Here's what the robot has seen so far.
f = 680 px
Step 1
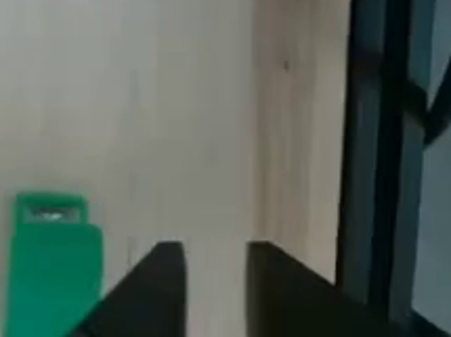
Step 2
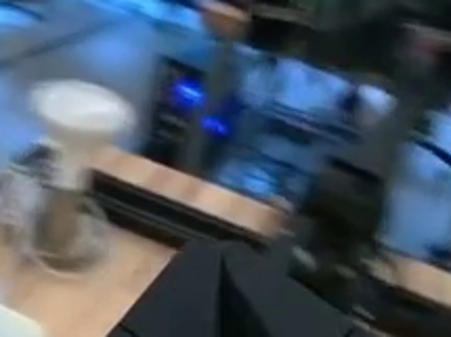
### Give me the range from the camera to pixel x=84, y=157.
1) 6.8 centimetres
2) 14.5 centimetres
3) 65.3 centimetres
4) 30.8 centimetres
3)

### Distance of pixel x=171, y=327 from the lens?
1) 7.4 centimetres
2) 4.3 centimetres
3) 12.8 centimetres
1)

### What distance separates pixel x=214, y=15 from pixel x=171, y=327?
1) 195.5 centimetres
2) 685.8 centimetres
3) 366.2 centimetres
1)

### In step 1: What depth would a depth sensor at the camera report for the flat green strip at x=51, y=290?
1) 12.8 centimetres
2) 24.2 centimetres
1)

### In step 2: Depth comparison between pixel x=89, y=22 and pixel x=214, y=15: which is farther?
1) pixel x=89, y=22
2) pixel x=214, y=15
1)

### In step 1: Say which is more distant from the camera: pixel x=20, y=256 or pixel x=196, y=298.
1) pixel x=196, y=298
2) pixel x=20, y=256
1)

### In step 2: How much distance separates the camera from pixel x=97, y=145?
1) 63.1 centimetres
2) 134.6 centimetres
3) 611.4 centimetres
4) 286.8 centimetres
1)

